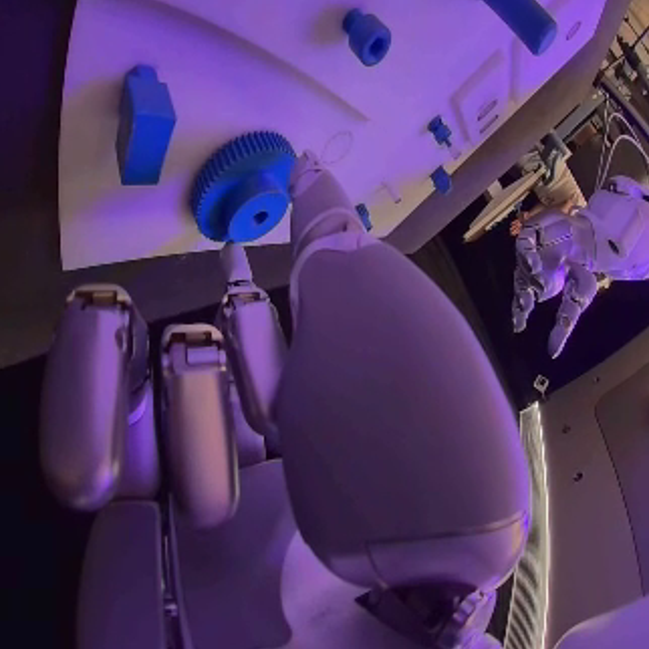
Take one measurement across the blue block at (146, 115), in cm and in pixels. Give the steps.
Actual size ≈ 3.4 cm
Edge pixels: (139, 187), (151, 66)
Size in the image = √((151 − 139)² + (187 − 66)²) = 122 px
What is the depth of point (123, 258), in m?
0.139
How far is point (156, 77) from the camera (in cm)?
7.1
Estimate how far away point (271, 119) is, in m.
0.119
